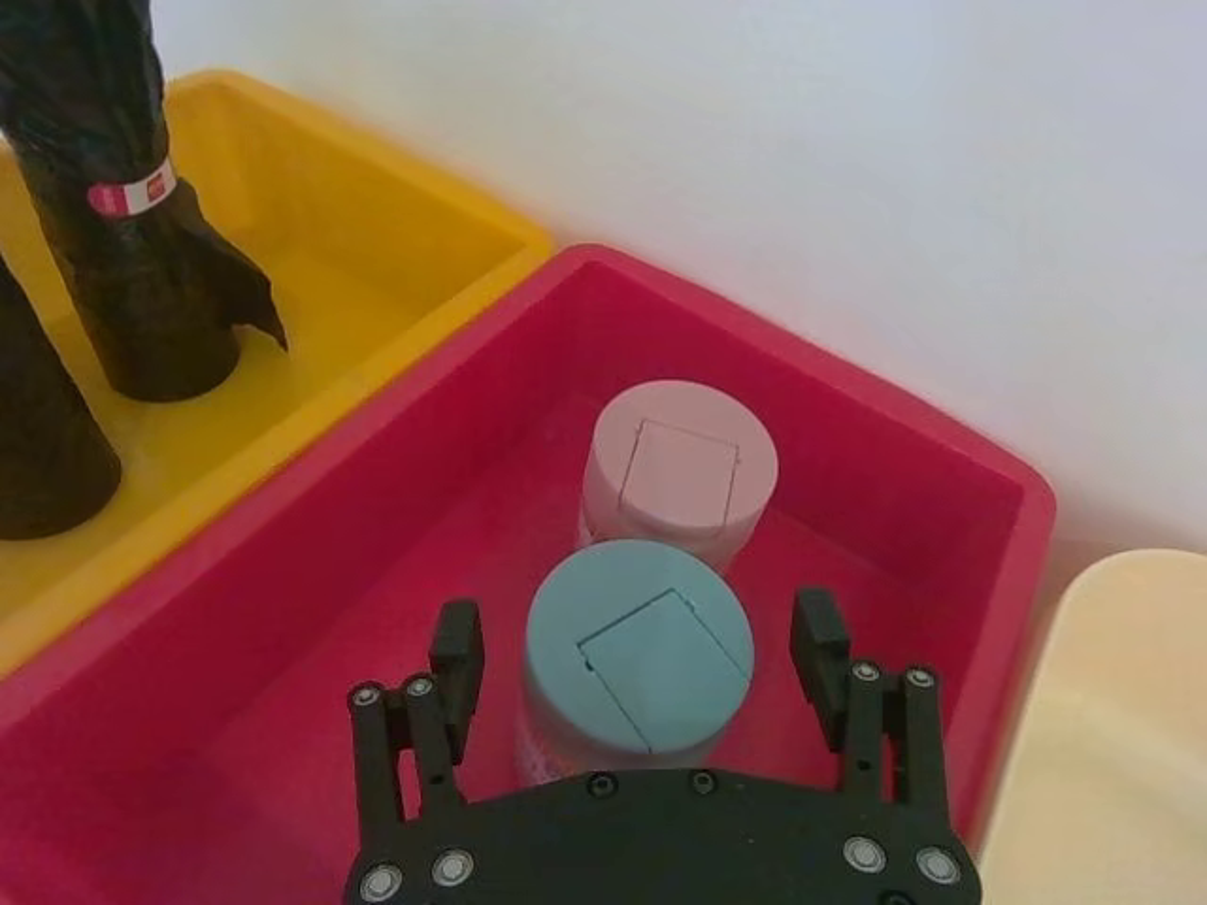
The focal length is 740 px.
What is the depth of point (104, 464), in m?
0.243
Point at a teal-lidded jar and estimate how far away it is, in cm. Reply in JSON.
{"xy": [638, 641], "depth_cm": 15.7}
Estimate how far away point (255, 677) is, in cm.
21.0
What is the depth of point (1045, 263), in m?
0.197
